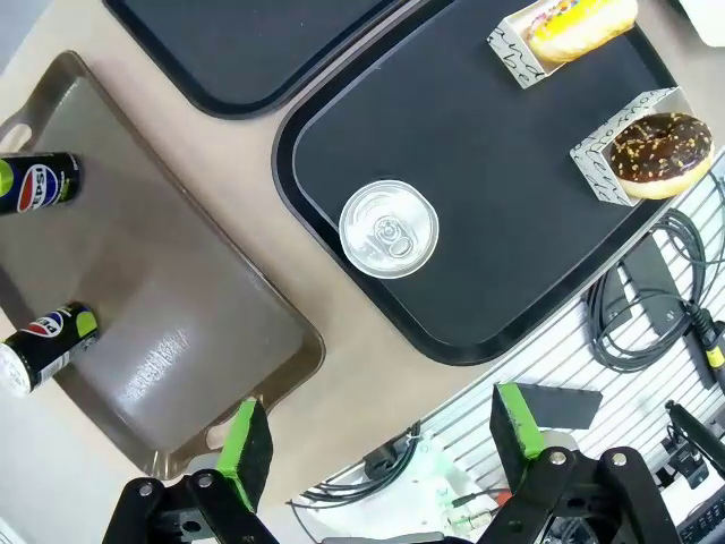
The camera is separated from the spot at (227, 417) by 38.0 cm.
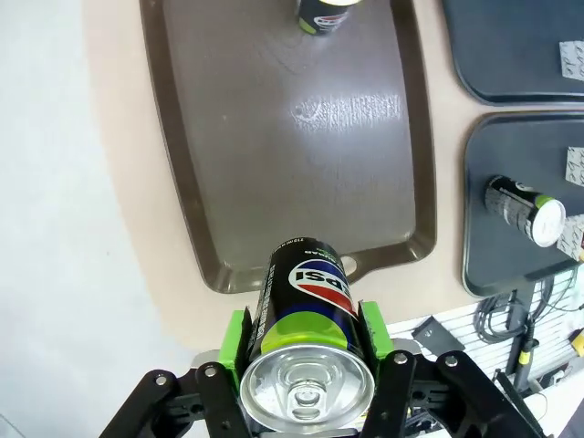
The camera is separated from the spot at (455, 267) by 41.9 cm.
